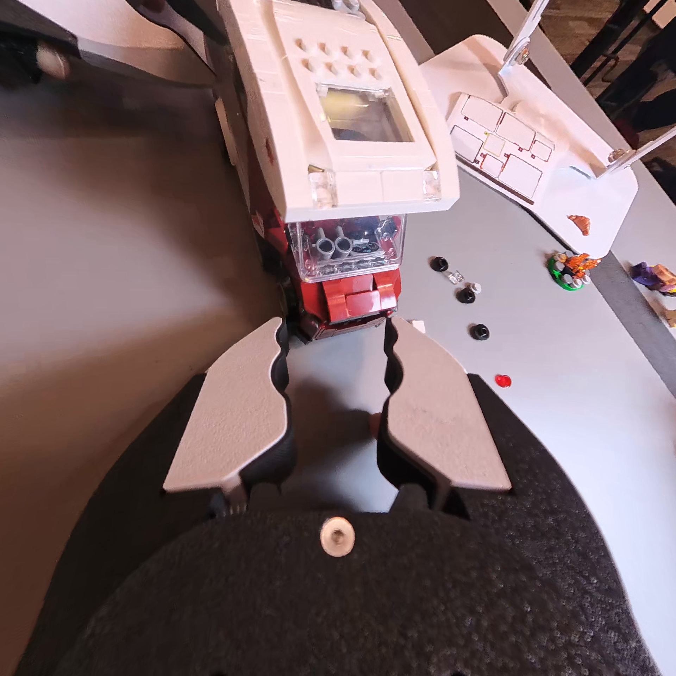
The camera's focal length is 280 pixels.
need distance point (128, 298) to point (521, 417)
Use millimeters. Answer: 226 mm
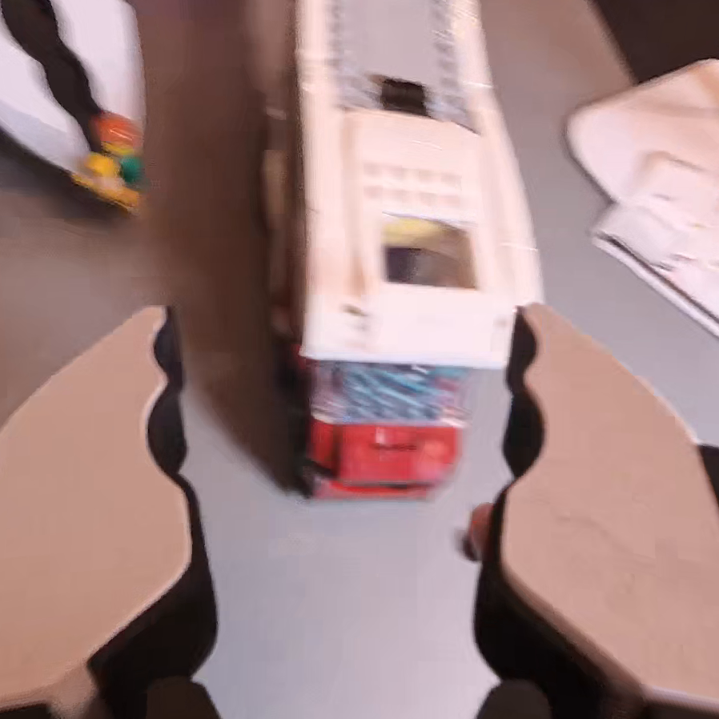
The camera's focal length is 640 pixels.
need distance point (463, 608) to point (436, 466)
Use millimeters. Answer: 55 mm
